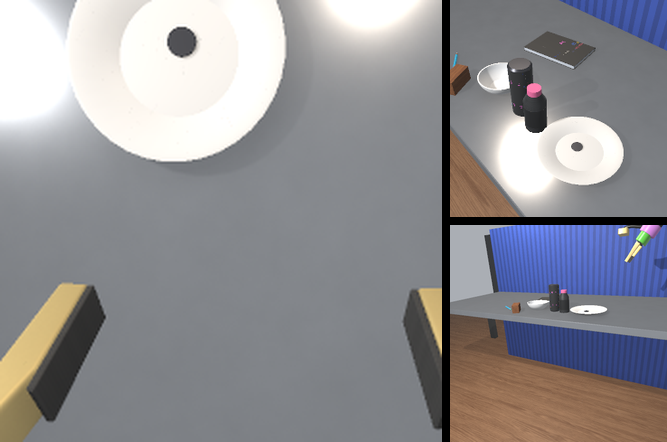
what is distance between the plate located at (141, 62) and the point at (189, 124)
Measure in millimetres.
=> Around 66 mm.
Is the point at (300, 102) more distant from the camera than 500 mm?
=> No.
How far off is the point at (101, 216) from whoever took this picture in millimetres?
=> Around 367 mm.
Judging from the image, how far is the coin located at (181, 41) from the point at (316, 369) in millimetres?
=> Around 294 mm.
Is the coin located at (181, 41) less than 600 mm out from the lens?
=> Yes.
